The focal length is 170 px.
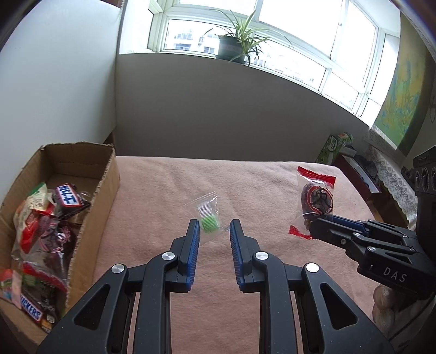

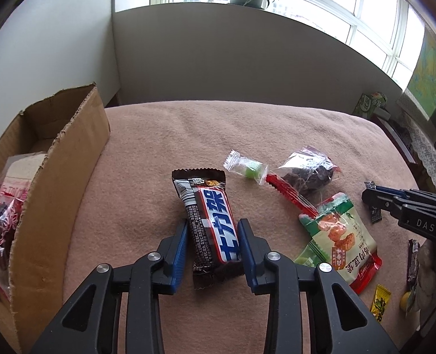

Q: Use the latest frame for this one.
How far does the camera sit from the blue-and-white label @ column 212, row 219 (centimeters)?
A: 10.8 cm
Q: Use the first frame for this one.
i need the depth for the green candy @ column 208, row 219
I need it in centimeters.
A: 12.2 cm
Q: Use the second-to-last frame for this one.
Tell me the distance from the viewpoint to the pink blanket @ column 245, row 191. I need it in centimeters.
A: 27.7 cm
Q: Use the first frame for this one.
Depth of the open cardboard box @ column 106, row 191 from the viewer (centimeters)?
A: 16.9 cm
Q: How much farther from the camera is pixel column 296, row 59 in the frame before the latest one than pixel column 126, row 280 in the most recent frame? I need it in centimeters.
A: 104.5 cm
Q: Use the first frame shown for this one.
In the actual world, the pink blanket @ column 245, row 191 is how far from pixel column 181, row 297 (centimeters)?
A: 19.1 cm
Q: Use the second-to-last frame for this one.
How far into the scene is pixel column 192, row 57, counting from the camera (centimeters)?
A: 49.0 cm
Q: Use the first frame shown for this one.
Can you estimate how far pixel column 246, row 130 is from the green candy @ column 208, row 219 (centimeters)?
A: 67.0 cm
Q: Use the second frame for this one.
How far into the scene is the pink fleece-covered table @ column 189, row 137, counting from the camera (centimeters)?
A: 17.7 cm
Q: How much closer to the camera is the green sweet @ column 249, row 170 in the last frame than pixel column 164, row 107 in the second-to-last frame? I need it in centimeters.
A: 45.8 cm
